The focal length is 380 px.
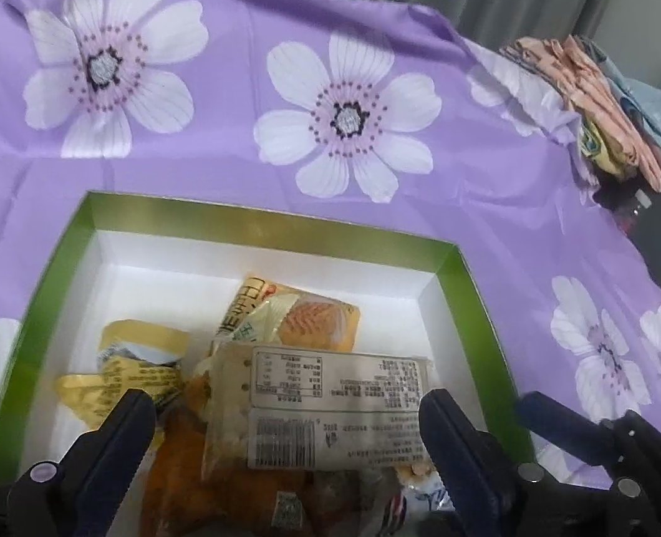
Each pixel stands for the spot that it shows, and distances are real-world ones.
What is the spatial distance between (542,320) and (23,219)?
507mm

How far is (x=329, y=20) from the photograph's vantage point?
0.38 meters

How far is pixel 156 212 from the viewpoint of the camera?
0.733ft

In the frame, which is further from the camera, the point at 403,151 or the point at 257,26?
the point at 403,151

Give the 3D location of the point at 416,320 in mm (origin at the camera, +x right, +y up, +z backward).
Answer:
(71, -42, -308)

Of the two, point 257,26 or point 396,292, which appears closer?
point 396,292

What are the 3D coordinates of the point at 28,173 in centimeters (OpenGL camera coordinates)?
(-29.5, 10.0, -28.6)

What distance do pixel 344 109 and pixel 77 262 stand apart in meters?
0.35

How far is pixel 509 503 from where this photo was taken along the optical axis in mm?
63

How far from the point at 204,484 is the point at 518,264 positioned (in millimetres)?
399

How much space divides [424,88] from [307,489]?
460 mm

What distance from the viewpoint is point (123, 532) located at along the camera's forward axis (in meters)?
0.14

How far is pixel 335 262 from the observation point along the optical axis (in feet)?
0.91

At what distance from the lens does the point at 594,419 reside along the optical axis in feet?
0.97

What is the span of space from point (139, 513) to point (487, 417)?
0.683ft

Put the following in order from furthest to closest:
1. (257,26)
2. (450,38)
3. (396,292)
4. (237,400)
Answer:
1. (450,38)
2. (257,26)
3. (396,292)
4. (237,400)

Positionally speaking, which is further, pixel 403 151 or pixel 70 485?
pixel 403 151

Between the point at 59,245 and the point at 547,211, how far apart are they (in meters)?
0.62

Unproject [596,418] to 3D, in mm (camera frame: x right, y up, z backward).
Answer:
(273, -143, -297)

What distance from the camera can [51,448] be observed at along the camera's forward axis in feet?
0.50

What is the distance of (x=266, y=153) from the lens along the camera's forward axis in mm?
420

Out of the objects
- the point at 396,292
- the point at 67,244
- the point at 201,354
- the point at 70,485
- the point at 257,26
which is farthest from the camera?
the point at 257,26

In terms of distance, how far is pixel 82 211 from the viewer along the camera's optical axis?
0.643 ft
